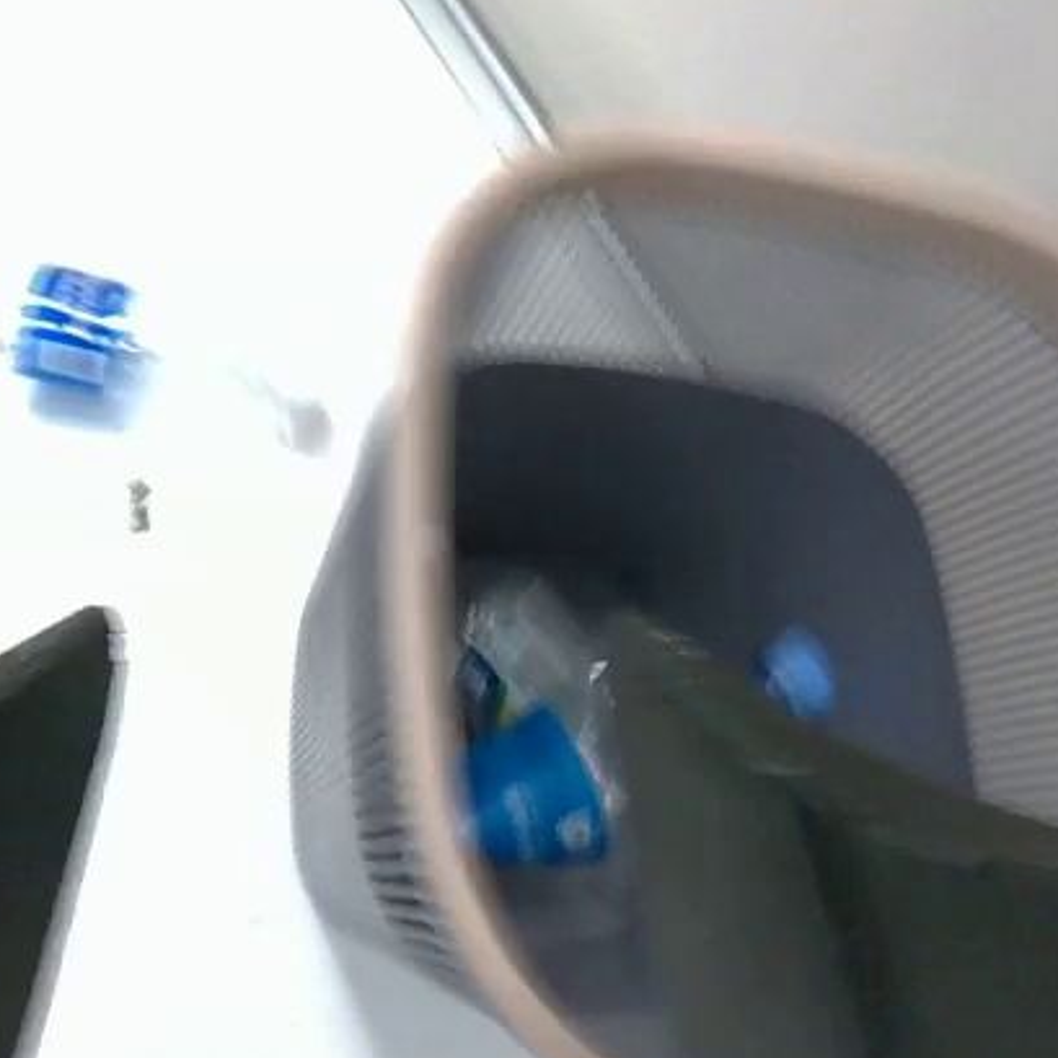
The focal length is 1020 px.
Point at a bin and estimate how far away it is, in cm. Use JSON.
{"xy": [766, 386], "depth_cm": 37.7}
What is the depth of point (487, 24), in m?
0.691
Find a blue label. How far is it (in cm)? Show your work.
Position in the image: (536, 800)
Endpoints: (499, 733), (559, 862)
Size in pixels = sqrt((559 - 499)^2 + (862 - 733)^2) = 142 px
True size ≈ 5.7 cm
Depth = focal length * true size / size in pixels = 1020 * 5.7 / 142 = 40.9 cm
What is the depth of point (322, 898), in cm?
46.1
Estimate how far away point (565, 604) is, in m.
0.476
